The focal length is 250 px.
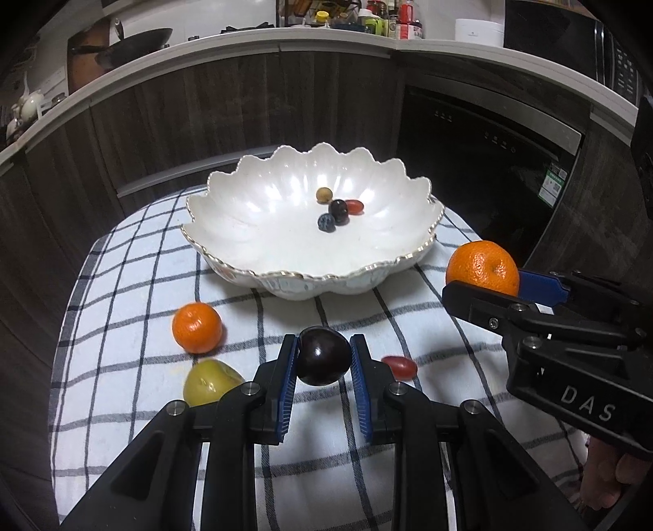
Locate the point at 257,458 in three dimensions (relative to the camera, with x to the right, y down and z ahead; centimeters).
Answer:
(-4.7, 12.6, 13.9)

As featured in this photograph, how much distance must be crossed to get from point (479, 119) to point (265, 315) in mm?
620

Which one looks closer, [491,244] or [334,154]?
[491,244]

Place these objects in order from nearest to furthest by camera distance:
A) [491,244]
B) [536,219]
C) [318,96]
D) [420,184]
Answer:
[491,244] → [420,184] → [536,219] → [318,96]

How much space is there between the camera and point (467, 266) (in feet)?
0.39

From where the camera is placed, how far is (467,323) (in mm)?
214

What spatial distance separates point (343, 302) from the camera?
23.8 cm

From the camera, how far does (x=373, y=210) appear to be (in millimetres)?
327

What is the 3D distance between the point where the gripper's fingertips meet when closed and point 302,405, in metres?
0.07

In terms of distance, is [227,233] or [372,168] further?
[372,168]

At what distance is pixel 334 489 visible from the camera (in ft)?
0.41

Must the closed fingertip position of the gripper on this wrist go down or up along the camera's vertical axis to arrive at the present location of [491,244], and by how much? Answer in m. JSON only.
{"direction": "up", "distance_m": 0.055}

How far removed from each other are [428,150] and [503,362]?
67.6 centimetres

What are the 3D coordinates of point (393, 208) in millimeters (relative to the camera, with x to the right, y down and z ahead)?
(91, -91, 310)

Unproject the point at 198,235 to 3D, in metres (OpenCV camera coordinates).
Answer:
(-0.125, -0.043, 0.225)

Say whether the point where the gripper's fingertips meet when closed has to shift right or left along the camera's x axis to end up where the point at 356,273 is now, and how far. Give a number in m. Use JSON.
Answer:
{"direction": "right", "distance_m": 0.022}

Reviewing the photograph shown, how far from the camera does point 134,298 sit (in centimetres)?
22.8

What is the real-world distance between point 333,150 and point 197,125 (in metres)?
0.50

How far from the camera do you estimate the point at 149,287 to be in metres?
0.24

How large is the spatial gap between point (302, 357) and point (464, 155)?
0.66 metres

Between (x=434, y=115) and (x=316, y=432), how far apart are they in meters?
0.77

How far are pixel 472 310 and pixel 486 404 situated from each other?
12.3cm

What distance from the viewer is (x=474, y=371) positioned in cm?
18.0

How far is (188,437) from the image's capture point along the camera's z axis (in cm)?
5.5

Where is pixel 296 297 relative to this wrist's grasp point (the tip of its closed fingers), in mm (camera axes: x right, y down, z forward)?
(-22, -20, 71)

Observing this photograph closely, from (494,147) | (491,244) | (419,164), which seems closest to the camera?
(491,244)

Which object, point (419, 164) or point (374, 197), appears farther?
point (419, 164)
